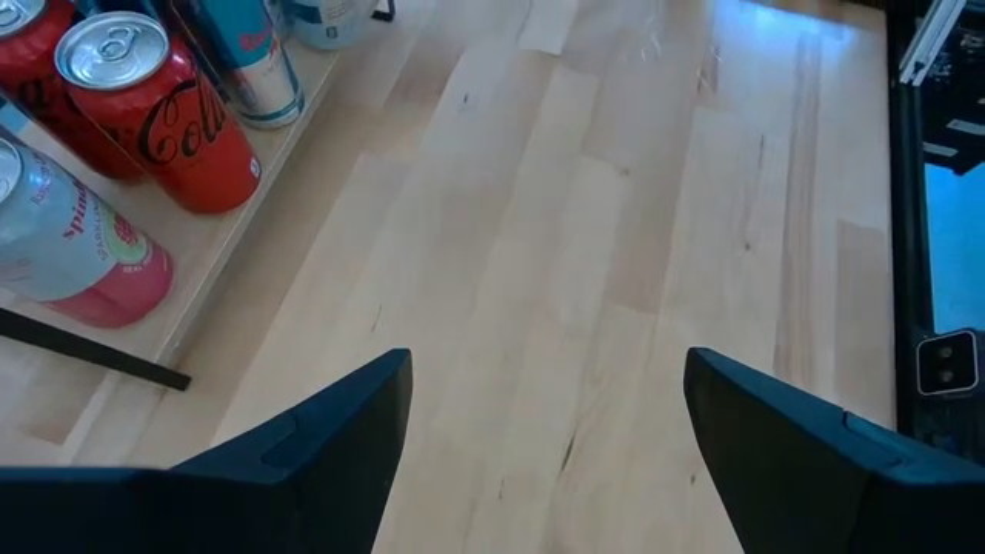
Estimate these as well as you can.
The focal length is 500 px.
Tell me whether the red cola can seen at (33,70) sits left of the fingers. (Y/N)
Y.

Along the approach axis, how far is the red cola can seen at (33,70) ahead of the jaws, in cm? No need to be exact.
~20 cm.

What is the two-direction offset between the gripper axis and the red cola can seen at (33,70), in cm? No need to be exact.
Left 27 cm, up 7 cm.

